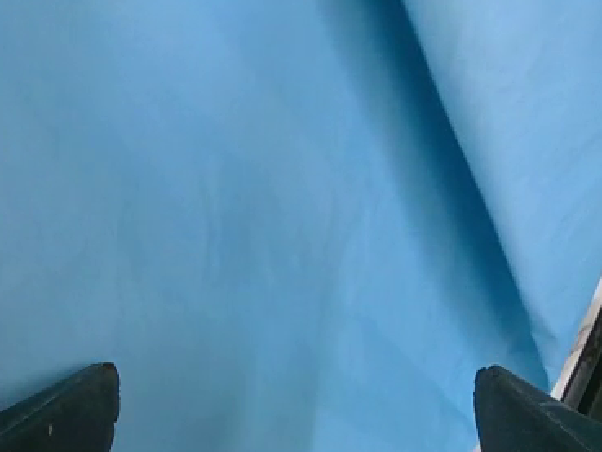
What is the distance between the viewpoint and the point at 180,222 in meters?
0.178

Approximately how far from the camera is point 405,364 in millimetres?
249

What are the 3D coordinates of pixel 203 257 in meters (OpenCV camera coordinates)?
(-0.028, 0.009, 0.183)

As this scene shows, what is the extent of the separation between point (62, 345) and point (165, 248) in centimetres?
3.7

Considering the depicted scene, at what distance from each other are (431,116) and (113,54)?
0.114 metres

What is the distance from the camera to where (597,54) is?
21.6cm

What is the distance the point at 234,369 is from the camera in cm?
19.3

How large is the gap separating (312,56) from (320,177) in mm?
37

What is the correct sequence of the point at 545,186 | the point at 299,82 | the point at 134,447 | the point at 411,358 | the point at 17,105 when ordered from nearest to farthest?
the point at 17,105 → the point at 134,447 → the point at 299,82 → the point at 545,186 → the point at 411,358

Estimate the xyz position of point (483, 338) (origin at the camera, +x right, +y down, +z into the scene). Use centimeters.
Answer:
(8.0, 4.9, 27.2)

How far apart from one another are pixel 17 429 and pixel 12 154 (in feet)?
0.225

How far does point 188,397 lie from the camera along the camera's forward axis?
0.182 metres

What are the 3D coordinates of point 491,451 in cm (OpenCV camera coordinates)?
(4.1, 4.8, 13.1)

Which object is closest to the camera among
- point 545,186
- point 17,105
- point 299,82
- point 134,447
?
point 17,105

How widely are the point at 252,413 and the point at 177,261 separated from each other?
0.057 m

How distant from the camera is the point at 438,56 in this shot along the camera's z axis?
19.9cm

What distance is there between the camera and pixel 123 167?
165 mm

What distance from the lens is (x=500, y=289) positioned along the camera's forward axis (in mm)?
265

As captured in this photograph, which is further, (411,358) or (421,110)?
(411,358)

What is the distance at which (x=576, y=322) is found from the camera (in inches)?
10.18

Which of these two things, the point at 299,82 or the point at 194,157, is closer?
the point at 194,157

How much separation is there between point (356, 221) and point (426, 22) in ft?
0.220

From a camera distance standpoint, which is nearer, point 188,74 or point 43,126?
point 43,126
